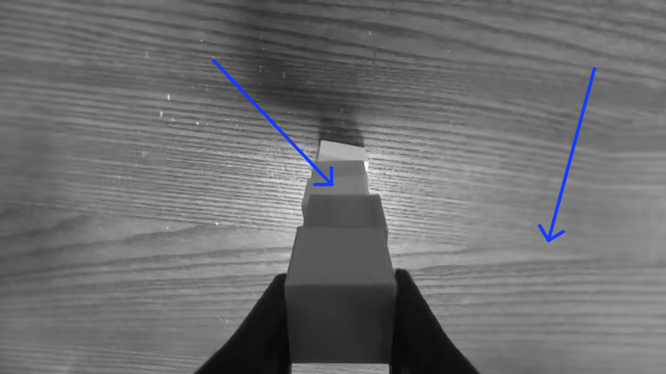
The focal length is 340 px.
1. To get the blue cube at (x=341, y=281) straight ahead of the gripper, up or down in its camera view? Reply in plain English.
Should be up.
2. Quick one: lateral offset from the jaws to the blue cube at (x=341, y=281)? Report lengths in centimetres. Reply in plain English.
Best guess: 0.2 cm right.
